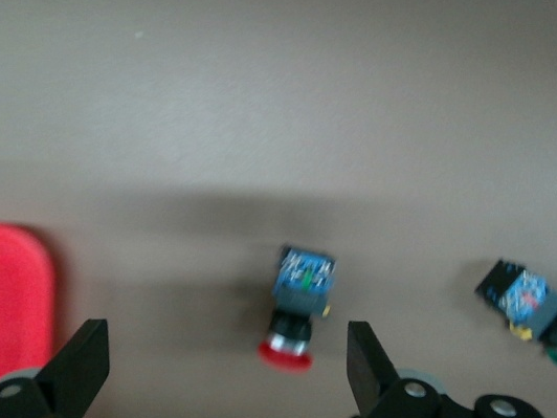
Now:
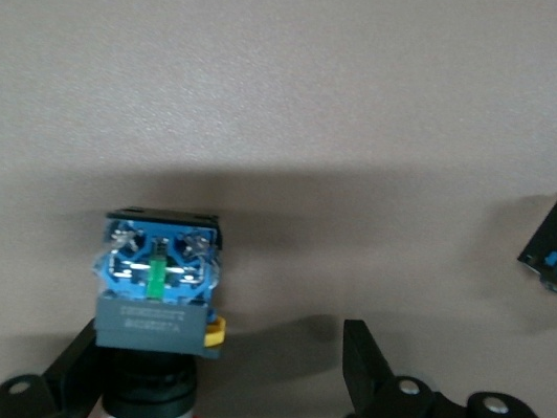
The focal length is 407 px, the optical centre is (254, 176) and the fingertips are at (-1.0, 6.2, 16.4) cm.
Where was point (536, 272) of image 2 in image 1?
[482, 299]
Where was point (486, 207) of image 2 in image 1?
[460, 263]
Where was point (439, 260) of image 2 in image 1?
[434, 287]
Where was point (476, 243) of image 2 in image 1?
[454, 280]
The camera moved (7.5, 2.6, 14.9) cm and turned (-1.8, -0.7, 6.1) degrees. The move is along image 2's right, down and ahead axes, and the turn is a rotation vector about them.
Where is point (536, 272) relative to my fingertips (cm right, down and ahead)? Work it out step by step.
Same point in image 1: (482, 299)
Lens distortion: small
Without the rotation = (482, 299) rotated by (1.8, 0.7, -6.1) degrees = (498, 261)
Disparity in x = 498 - 536 = -38 px
Pixels from centre = 498 - 254 = 244 px
Depth = (focal length * move right - pixels from centre * move ahead) / disparity = (407 * 7.5 - 244 * 14.9) / (-38) = (3052.5 - 3635.6) / (-38) = -583.1 / (-38) = 15.3 cm
Right of the camera ≈ 10.8 cm
Down from the camera ≈ 3.7 cm
Offset = (right, down, depth) - fingertips = (10.8, 3.7, 15.3) - (-1.0, 6.2, 16.4) = (11.8, -2.5, -1.1) cm
Between the fingers? no
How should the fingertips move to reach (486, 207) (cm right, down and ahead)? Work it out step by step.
Same point in image 1: (460, 263)
Lens distortion: small, but there's too little parallax to triangulate reliably
Depth ≈ 14.9 cm
Right of the camera = (x - centre x) * depth / focal length = (486 - 254) * 14.9 / 407 = 8.5 cm
Down from the camera = (y - centre y) * depth / focal length = (207 - 176) * 14.9 / 407 = 1.1 cm
Offset = (right, down, depth) - fingertips = (8.5, 1.1, 14.9) - (-1.0, 6.2, 16.4) = (9.5, -5.1, -1.5) cm
Between the fingers? no
